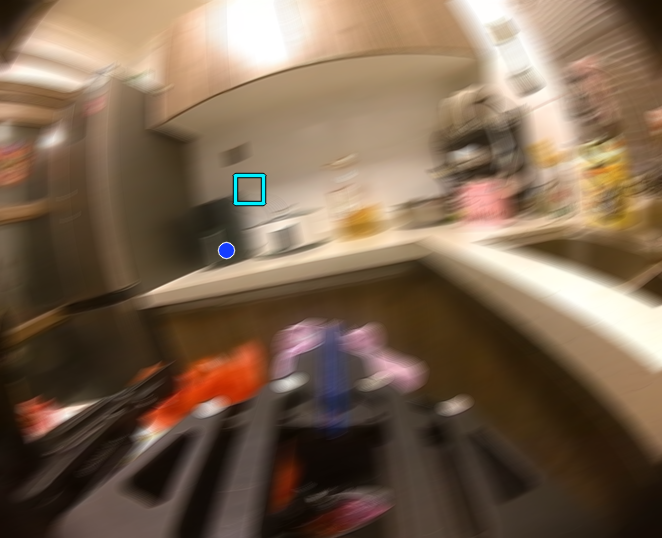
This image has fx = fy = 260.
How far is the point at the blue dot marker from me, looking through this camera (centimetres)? 104 cm
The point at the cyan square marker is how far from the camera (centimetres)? 122 cm
